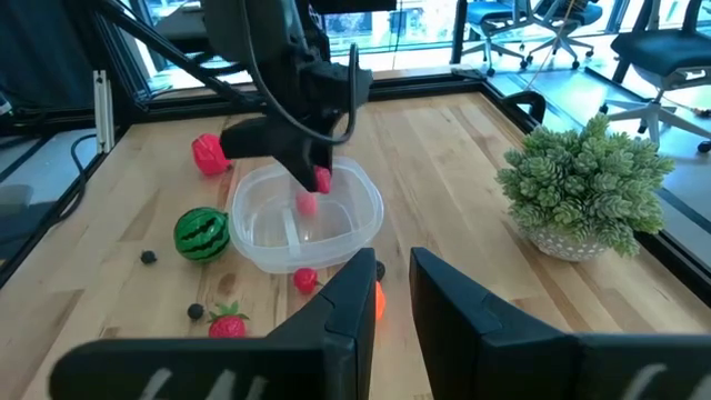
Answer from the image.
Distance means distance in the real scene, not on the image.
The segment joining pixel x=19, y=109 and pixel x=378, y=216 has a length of 82 centimeters.
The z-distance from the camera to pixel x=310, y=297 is 38 centimeters.
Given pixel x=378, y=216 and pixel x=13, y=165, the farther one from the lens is pixel x=13, y=165.
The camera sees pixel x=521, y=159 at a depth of 37 centimeters.
